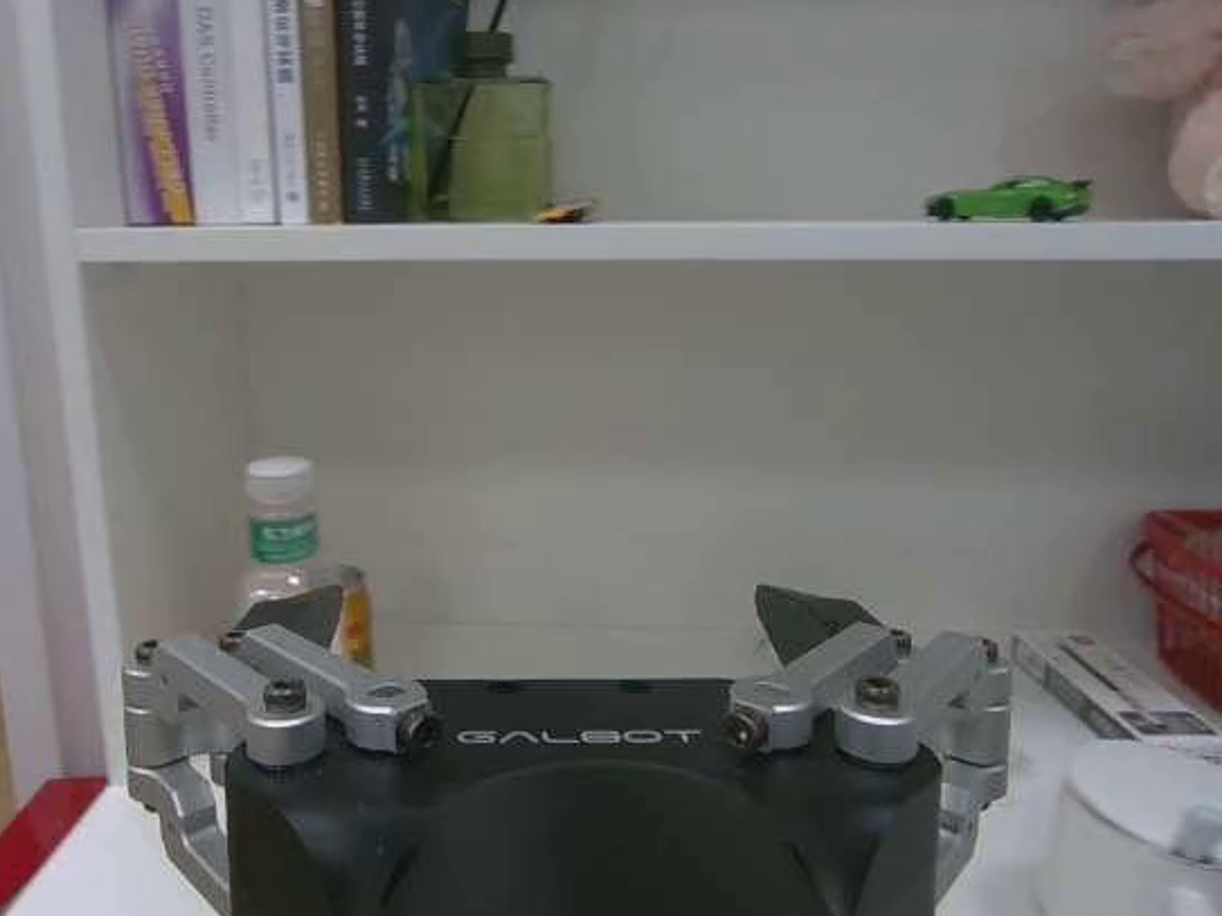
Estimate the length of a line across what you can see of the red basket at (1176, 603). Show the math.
True size ≈ 12.1 cm
Edges: (1176, 512), (1176, 674)
Apparent size = 674 - 512 = 162 px
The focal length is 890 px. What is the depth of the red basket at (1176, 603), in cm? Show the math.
Distance = focal length · true size / apparent size = 890 · 12.1 / 162 = 66.5 cm
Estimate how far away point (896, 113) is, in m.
0.656
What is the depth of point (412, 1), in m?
0.552
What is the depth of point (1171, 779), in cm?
39.9
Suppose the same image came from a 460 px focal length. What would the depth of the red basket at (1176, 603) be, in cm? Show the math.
Distance = focal length · true size / apparent size = 460 · 12.1 / 162 = 34.4 cm
